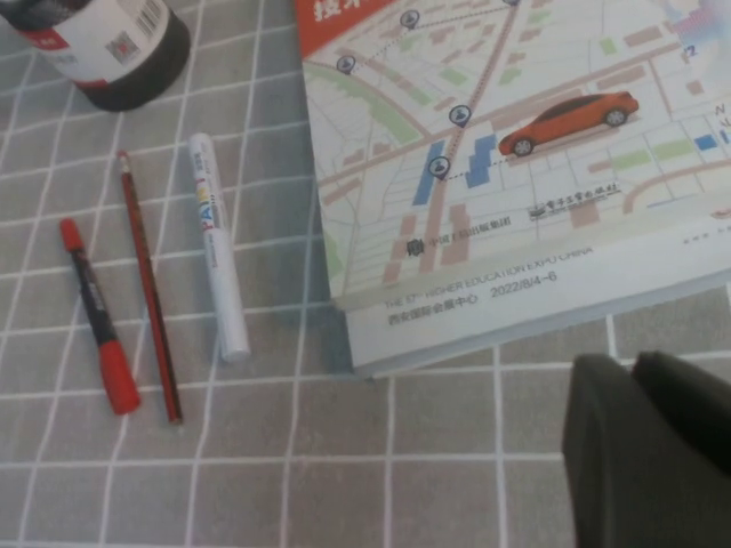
The real-world distance between the spot at pixel 610,306 and the spot at pixel 71,85 is approximately 393 millimetres.
Taking depth into account, the spot at pixel 200,375 and the spot at pixel 464,293 are 143 millimetres apart.
Relative to the camera, the spot at pixel 200,375 sits at a depth of 354 millimetres.
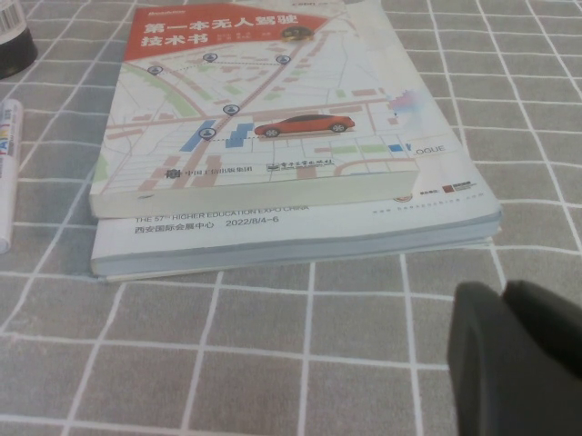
The real-world distance between the spot at pixel 426,343 and the spot at pixel 423,33 is approximately 336 millimetres.
Taking depth into account, the spot at pixel 324,24 and the spot at pixel 525,232 are 223 millimetres apart.
Relative to the camera, the spot at pixel 426,343 sits at a depth of 256 millimetres.
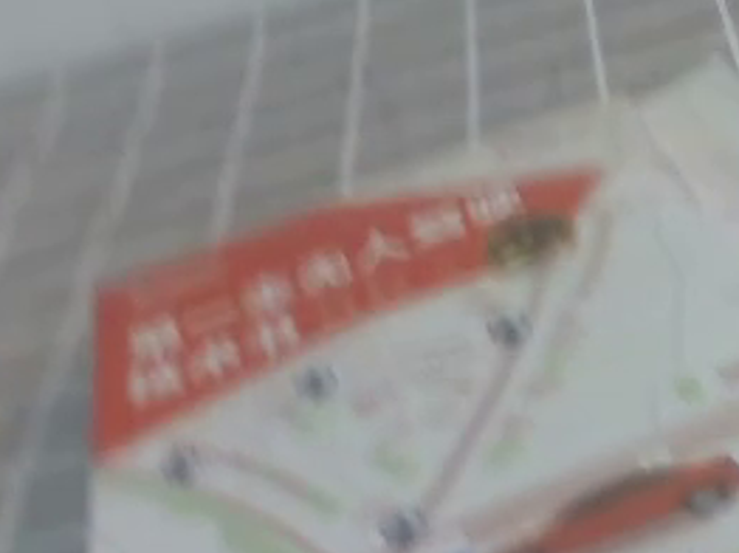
The real-world distance between the spot at pixel 390,136 and the spot at pixel 627,379 is approximately 256 millimetres.
Taking depth into account, the spot at pixel 658,269 and the spot at pixel 179,396 are 130 millimetres apart.
Relative to the camera, the spot at pixel 179,396 sits at a depth of 452 millimetres.
